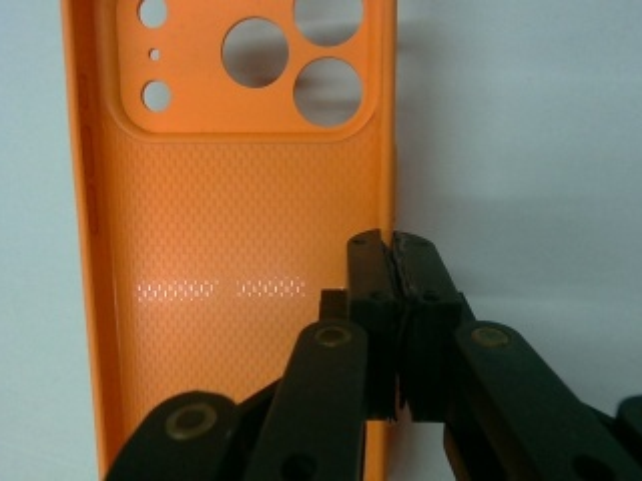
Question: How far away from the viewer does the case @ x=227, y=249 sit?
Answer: 3.8 in

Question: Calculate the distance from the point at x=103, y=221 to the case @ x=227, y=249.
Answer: 1.1 in

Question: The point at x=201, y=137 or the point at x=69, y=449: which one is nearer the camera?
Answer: the point at x=201, y=137

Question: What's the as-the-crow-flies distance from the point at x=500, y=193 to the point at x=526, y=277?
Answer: 0.9 in

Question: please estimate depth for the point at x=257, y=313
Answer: 3.8 in

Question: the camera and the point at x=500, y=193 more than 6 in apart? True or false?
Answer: false

